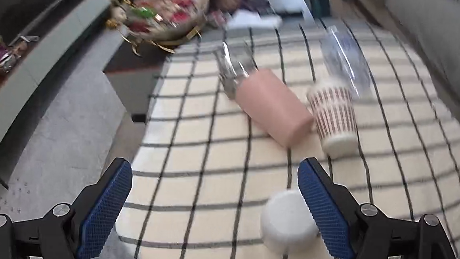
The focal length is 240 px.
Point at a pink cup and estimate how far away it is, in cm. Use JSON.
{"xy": [262, 96], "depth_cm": 33.3}
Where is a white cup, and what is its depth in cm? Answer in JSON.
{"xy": [331, 96], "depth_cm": 30.9}
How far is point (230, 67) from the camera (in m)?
0.41
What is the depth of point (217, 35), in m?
0.58
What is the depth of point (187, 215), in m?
0.29
